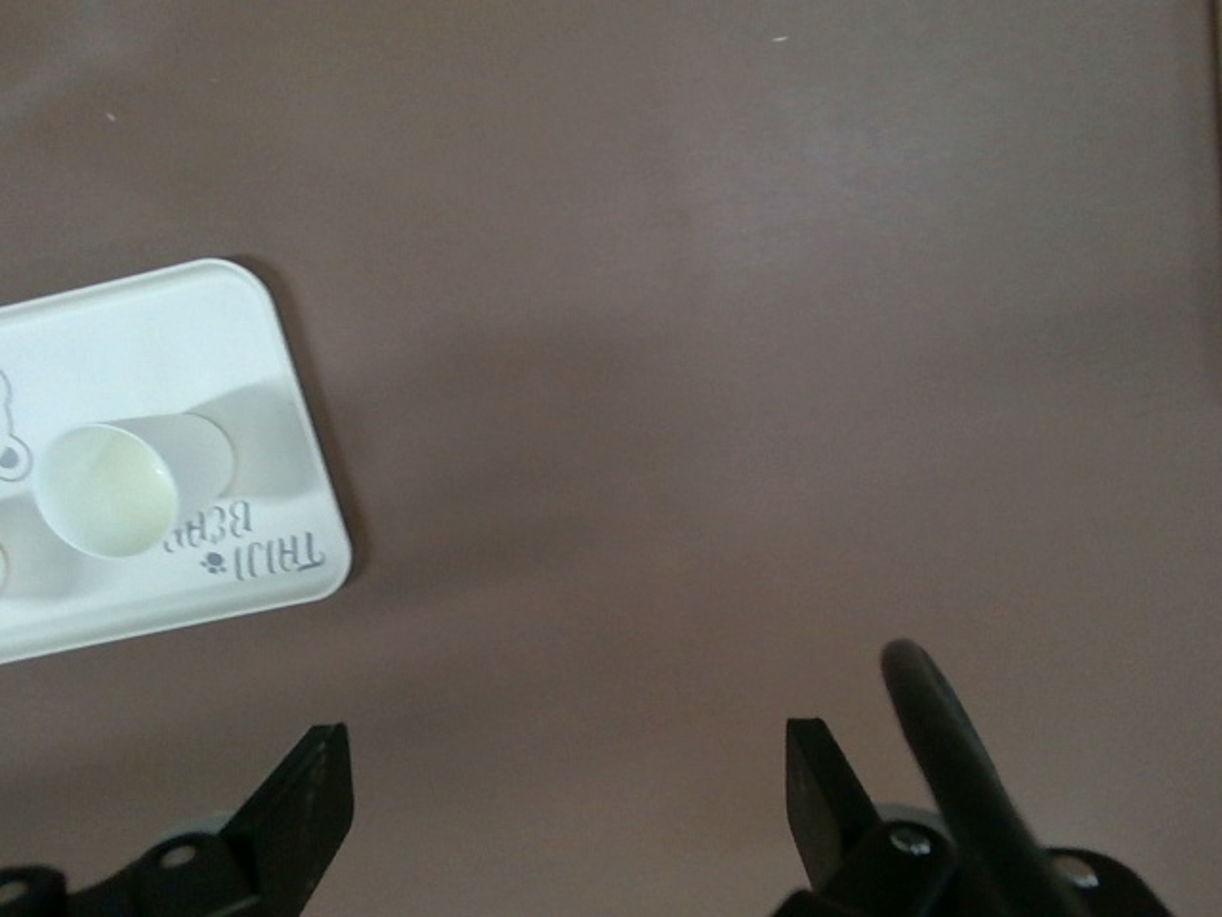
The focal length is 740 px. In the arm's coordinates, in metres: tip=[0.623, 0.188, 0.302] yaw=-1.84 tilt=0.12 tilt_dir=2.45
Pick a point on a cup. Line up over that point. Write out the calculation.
Cup: pixel (117, 488)
Spot straight below the gripper: (617, 445)
Gap right in the image: about -0.290 m
Gap up in the image: about -0.014 m
Image right, in the arm's axes = (cos(yaw), sin(yaw)) = (cos(-1.84), sin(-1.84)) = (-0.266, -0.964)
Image up, in the arm's axes = (-sin(yaw), cos(yaw)) = (0.964, -0.266)
Move = gap right * image right + gap up * image up = -0.290 * (-0.266, -0.964) + (-0.014) * (0.964, -0.266) = (0.064, 0.283) m
Target = tip + move = (0.623, 0.188) + (0.064, 0.283) = (0.687, 0.471) m
Length of the move = sqrt(0.064^2 + 0.283^2) = 0.290 m
Lined up already (within 0.02 m)? 0.290 >= 0.02, so no
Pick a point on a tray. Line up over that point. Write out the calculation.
Tray: pixel (172, 323)
Spot straight below the gripper: (617, 445)
Gap right in the image: about -0.270 m
Gap up in the image: about 0.078 m
Image right, in the arm's axes = (cos(yaw), sin(yaw)) = (cos(-1.84), sin(-1.84)) = (-0.266, -0.964)
Image up, in the arm's axes = (-sin(yaw), cos(yaw)) = (0.964, -0.266)
Move = gap right * image right + gap up * image up = -0.270 * (-0.266, -0.964) + 0.078 * (0.964, -0.266) = (0.147, 0.240) m
Target = tip + move = (0.623, 0.188) + (0.147, 0.240) = (0.770, 0.428) m
Length of the move = sqrt(0.147^2 + 0.240^2) = 0.281 m
Lined up already (within 0.02 m)? 0.281 >= 0.02, so no
